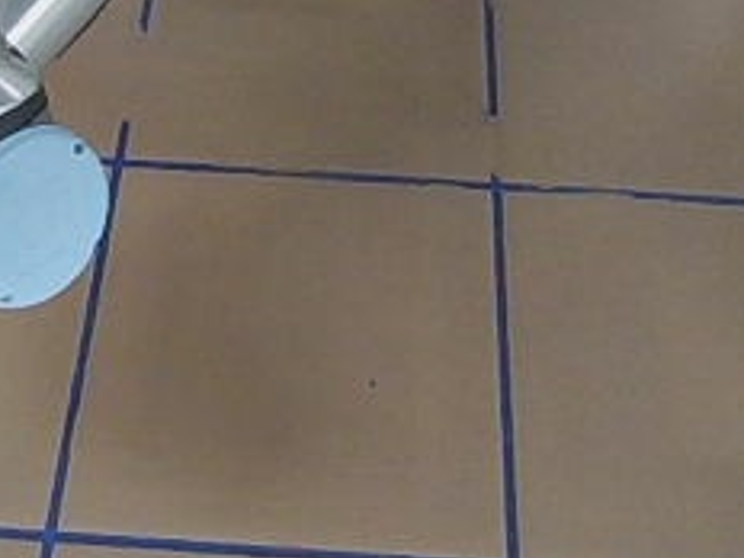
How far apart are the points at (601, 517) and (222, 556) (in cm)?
33.1
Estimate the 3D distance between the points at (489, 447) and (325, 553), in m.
0.178
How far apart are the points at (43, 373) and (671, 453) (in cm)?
58.2
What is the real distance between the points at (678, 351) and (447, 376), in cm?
22.3
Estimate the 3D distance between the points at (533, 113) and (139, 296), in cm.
47.9
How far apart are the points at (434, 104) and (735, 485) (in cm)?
49.8
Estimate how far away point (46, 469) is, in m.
1.057
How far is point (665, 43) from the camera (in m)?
1.358
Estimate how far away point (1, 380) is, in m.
1.112
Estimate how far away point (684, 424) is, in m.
1.086
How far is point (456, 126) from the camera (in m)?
1.288
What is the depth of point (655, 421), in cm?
108.7
